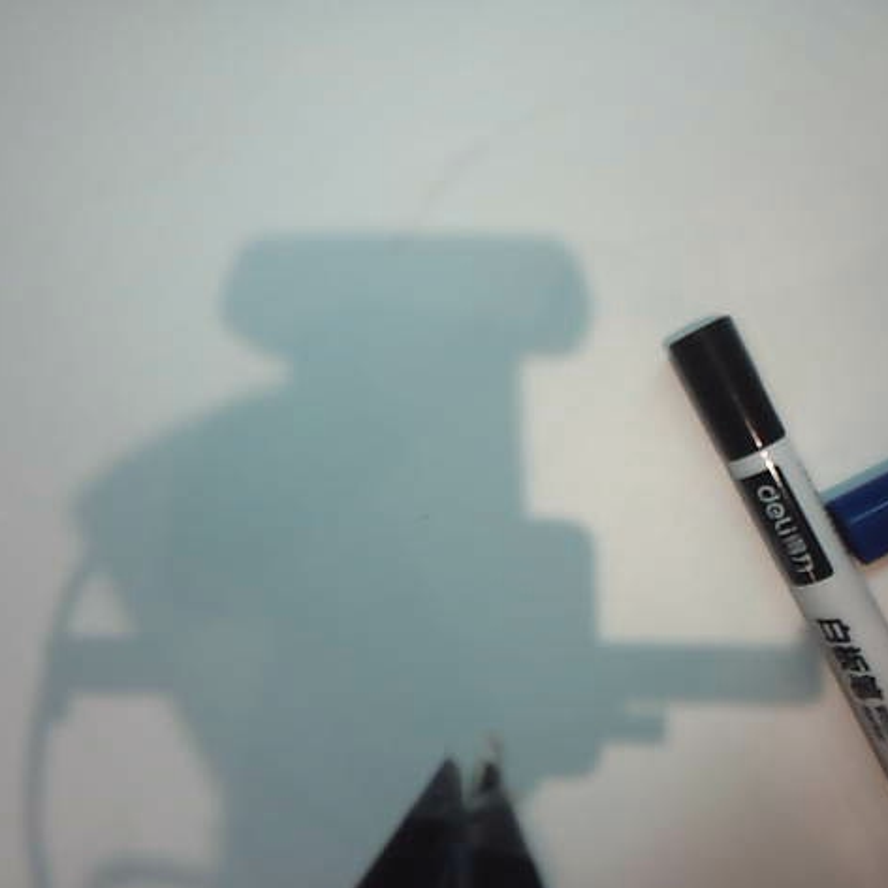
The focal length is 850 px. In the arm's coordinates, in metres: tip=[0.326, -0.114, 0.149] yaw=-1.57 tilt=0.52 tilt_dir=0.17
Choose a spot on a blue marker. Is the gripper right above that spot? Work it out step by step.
Blue marker: pixel (887, 507)
Where the gripper would land: (558, 611)
Error right in the image ~ 0.074 m
Error up in the image ~ 0.029 m
Image right, in the arm's axes = (cos(yaw), sin(yaw)) = (cos(-1.57), sin(-1.57)) = (0.001, -1.000)
Image up, in the arm's axes = (-sin(yaw), cos(yaw)) = (1.000, 0.001)
Move = error right * image right + error up * image up = 0.074 * (0.001, -1.000) + 0.029 * (1.000, 0.001) = (0.029, -0.074) m
New position = tip + move = (0.326, -0.114) + (0.029, -0.074) = (0.355, -0.188) m
Length of the move = sqrt(0.029**2 + (-0.074)**2) = 0.079 m
Lined up (within 0.02 m)? 0.079 >= 0.02, so no
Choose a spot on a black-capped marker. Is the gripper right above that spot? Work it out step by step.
Black-capped marker: pixel (866, 659)
Where the gripper would land: (558, 611)
Error right in the image ~ 0.070 m
Error up in the image ~ -0.005 m
Image right, in the arm's axes = (cos(yaw), sin(yaw)) = (cos(-1.57), sin(-1.57)) = (0.001, -1.000)
Image up, in the arm's axes = (-sin(yaw), cos(yaw)) = (1.000, 0.001)
Move = error right * image right + error up * image up = 0.070 * (0.001, -1.000) + (-0.005) * (1.000, 0.001) = (-0.005, -0.070) m
New position = tip + move = (0.326, -0.114) + (-0.005, -0.070) = (0.321, -0.184) m
Length of the move = sqrt((-0.005)**2 + (-0.070)**2) = 0.070 m
Lined up (within 0.02 m)? 0.070 >= 0.02, so no
